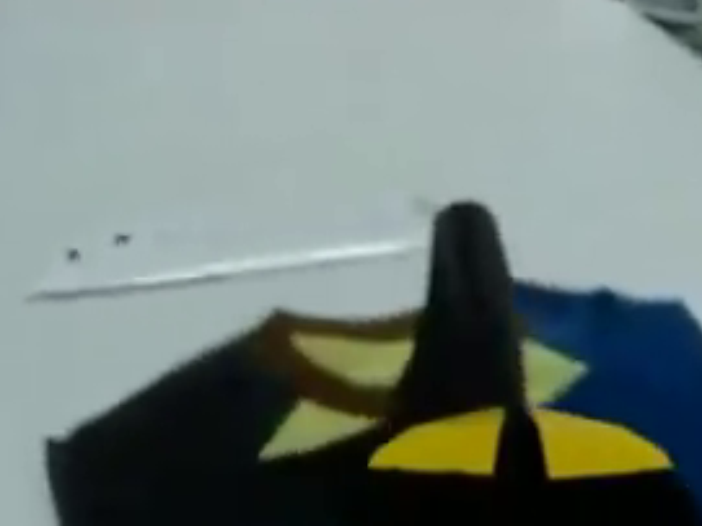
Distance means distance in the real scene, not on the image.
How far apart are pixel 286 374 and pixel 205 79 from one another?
0.303 metres

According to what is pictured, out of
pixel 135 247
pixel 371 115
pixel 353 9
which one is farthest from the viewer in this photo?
pixel 353 9

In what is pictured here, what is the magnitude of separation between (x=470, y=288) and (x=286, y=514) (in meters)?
0.132

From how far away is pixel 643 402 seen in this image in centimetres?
24.2

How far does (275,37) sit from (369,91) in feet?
0.465

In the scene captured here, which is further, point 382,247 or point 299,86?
point 299,86

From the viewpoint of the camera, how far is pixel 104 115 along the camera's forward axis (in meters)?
0.409

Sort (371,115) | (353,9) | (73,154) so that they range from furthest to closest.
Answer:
(353,9), (371,115), (73,154)

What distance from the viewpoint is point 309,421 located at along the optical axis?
0.241 metres

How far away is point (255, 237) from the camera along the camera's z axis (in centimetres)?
32.6

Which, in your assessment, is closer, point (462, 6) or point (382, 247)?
point (382, 247)

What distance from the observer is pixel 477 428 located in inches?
4.09

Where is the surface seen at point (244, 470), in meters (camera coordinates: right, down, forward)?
(-0.049, 0.087, 0.222)

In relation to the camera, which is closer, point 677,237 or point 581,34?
point 677,237

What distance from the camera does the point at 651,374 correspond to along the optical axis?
25.4 cm

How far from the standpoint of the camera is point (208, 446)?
0.229 m

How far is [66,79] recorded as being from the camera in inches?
17.63

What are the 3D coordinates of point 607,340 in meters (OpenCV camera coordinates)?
(0.134, 0.045, 0.271)

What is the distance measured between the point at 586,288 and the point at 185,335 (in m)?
0.227

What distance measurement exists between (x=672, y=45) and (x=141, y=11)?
70.4 centimetres

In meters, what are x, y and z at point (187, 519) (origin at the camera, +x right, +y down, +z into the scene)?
(-0.073, 0.104, 0.204)

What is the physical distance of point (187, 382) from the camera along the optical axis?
251mm
